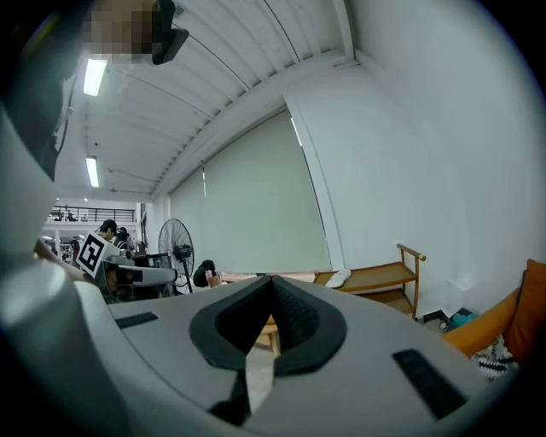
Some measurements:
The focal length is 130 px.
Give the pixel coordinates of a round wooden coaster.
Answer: Not found
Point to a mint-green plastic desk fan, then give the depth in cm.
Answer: No mint-green plastic desk fan visible
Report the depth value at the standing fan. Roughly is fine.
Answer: Approximately 127 cm
